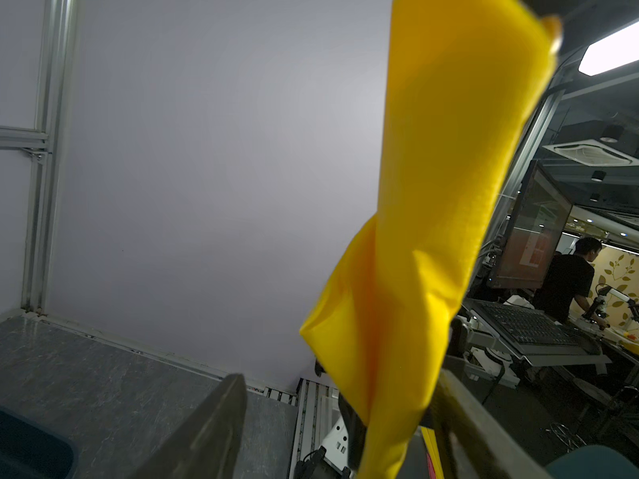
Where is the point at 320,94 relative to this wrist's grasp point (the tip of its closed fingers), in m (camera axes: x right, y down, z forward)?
(-0.001, -0.353, 0.502)

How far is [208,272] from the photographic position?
0.698m

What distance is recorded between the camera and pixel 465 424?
0.065 m

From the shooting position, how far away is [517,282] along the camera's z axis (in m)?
0.574

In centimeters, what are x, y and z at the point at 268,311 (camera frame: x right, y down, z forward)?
(-13.0, 17.4, 71.4)

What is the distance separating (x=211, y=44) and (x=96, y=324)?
720mm

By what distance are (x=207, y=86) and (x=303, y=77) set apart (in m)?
0.213

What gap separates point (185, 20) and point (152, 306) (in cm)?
63.3

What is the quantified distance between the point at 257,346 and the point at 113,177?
52.4 cm

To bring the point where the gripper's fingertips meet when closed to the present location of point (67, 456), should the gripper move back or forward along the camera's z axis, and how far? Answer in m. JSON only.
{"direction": "forward", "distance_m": 0.330}

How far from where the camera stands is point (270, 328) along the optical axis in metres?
0.725

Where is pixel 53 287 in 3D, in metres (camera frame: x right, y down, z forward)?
(-0.689, 0.117, 0.739)

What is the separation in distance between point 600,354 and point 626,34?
0.717 metres

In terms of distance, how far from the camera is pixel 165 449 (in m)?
0.067

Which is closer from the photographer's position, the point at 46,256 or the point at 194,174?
the point at 194,174

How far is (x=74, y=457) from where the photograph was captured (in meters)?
0.415

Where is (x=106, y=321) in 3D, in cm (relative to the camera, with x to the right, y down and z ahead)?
(-56.1, 20.1, 74.6)

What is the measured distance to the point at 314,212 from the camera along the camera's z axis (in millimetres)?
654

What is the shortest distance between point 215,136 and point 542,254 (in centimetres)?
81.6

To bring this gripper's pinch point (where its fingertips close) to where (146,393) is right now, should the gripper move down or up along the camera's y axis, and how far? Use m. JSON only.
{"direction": "down", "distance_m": 0.261}

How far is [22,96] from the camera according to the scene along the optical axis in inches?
22.74

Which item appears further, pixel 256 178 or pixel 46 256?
pixel 46 256

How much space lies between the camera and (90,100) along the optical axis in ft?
2.057

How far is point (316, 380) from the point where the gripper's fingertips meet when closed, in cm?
77.2

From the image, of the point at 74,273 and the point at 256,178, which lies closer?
the point at 256,178
